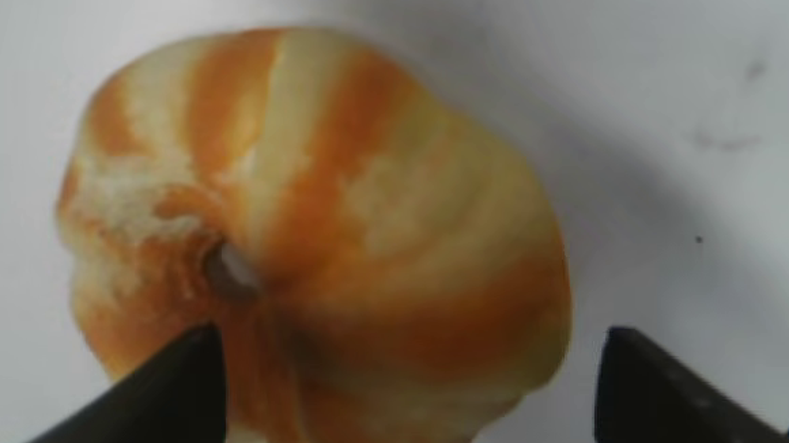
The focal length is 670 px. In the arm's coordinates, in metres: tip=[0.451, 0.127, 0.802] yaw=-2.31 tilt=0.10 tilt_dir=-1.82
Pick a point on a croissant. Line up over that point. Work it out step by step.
Croissant: at (327, 195)
Spot straight below the gripper: (412, 383)
Error right in the picture ≈ -0.015 m
Error up in the picture ≈ 0.037 m
Picture right, in the arm's axes = (cos(yaw), sin(yaw)) = (cos(-2.31), sin(-2.31)) = (-0.674, -0.739)
Picture up, in the arm's axes = (-sin(yaw), cos(yaw)) = (0.739, -0.674)
Move = error right * picture right + error up * picture up = -0.015 * (-0.674, -0.739) + 0.037 * (0.739, -0.674) = (0.037, -0.014) m
Goal = tip + move = (0.451, 0.127) + (0.037, -0.014) = (0.488, 0.113) m
Length of the move = sqrt(0.037^2 + (-0.014)^2) = 0.040 m
Lined up before moving (within 0.02 m)? 0.040 >= 0.02, so no
